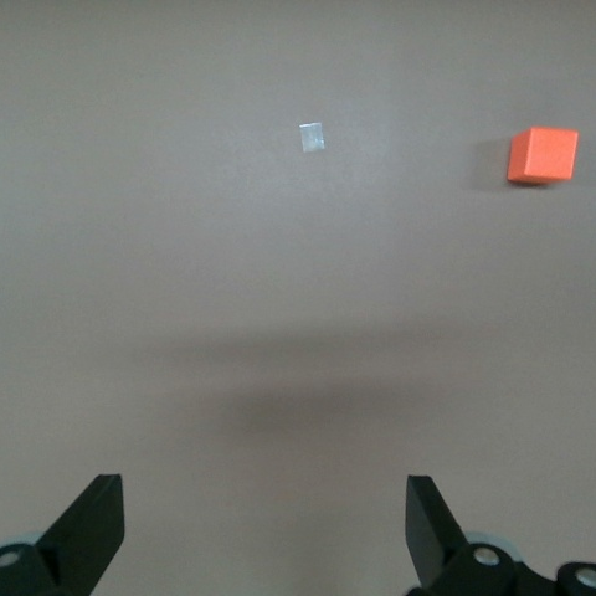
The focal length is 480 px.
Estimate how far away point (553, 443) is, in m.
0.594
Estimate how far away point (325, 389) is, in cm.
58.9
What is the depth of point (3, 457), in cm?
61.5
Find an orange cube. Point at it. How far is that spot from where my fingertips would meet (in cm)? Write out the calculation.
Where the fingertips would meet: at (266, 485), depth ≈ 16.4 cm
Orange cube: at (543, 152), depth ≈ 50.1 cm
Ahead = object depth - fingertip depth = 50.1 - 16.4 = 33.7 cm
Right of the fingertips ≈ 26.8 cm
Down from the fingertips ≈ -22.1 cm
Distance = √(ahead² + right² + down²) = √(33.7² + 26.8² + (-22.1)²) = 48.4 cm
